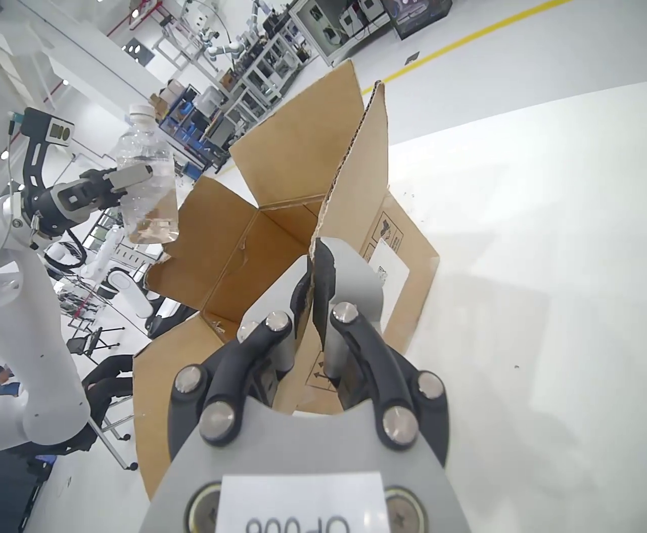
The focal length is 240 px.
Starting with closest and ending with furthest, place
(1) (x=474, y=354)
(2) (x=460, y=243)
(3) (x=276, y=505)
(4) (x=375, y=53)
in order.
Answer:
(3) (x=276, y=505) < (1) (x=474, y=354) < (2) (x=460, y=243) < (4) (x=375, y=53)

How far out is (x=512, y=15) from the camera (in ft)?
4.337

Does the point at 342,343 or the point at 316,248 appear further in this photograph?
the point at 316,248

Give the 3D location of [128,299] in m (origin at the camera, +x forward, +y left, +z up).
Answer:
(1.929, 1.493, -0.352)

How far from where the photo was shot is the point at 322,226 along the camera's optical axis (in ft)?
0.454

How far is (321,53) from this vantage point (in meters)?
3.045

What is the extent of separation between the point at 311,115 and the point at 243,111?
5.366 m

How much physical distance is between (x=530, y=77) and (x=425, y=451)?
1705 mm

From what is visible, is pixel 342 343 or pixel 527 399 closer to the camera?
pixel 342 343

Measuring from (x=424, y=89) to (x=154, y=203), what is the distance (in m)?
1.935

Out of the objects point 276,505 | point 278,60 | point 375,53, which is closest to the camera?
point 276,505

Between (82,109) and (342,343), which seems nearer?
(342,343)

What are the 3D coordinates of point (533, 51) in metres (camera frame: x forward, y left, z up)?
(1.100, -1.153, 1.062)

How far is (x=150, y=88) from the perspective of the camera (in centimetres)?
471.9

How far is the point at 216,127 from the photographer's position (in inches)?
191.50

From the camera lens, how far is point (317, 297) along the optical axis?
0.375 feet

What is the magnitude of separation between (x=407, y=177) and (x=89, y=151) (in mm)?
7387

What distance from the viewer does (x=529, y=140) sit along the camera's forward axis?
0.321 metres

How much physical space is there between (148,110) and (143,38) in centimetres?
744.9

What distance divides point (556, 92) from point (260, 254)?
56.92 inches

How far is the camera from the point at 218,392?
6.2 cm

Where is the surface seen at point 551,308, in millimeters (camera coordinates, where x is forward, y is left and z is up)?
(228, -244, -54)

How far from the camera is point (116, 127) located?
510.6 centimetres
